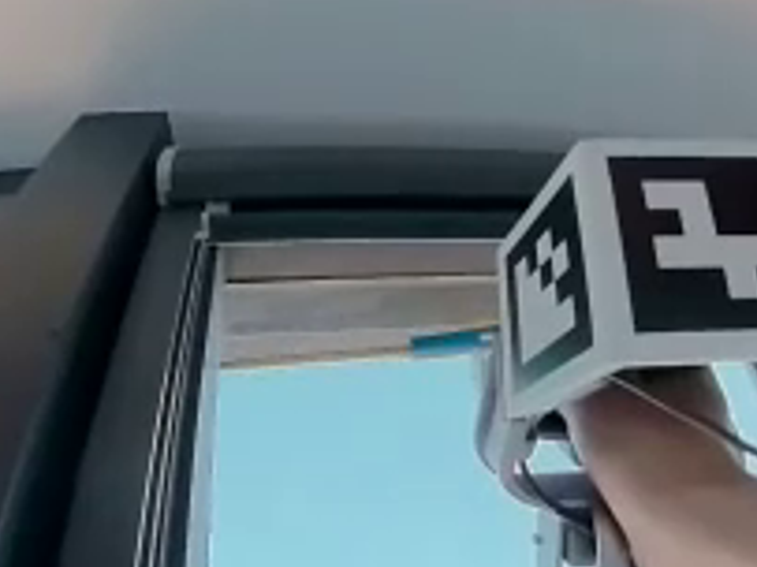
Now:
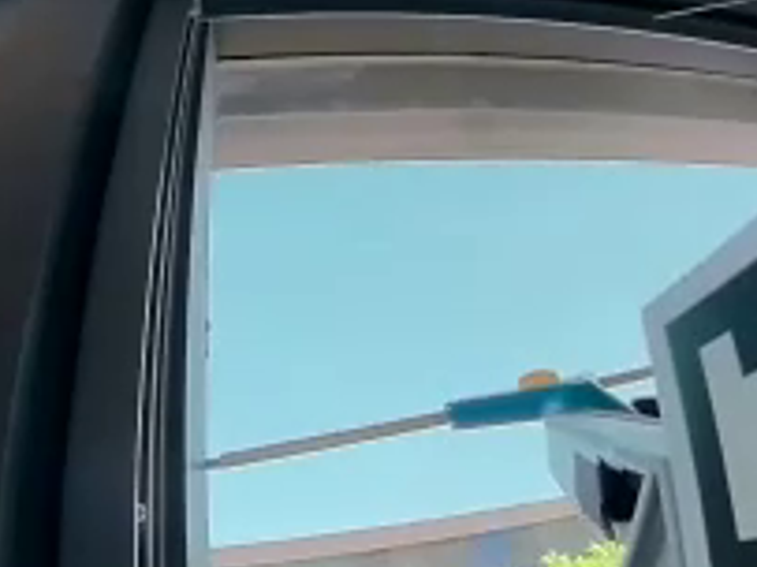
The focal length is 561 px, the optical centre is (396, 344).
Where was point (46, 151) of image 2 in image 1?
[5, 425]
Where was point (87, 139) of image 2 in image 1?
[59, 408]
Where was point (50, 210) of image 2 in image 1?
[2, 518]
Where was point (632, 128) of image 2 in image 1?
hidden
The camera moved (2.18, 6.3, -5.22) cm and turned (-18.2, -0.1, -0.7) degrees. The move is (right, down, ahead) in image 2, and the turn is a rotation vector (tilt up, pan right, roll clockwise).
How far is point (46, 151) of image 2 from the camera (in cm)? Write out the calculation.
In image 1: (5, 425)
Lens distortion: too large to triangulate
Depth ≈ 24.3 cm
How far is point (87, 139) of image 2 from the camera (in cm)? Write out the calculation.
In image 1: (59, 408)
Lens distortion: too large to triangulate
Depth ≈ 26.0 cm
